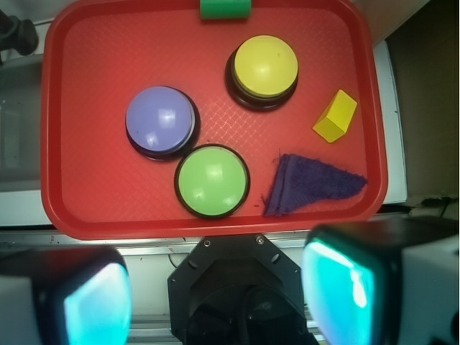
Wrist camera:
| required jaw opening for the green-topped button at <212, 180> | 7.7 cm |
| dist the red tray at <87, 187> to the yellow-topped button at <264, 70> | 24.2 cm |
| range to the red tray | 27.7 cm |
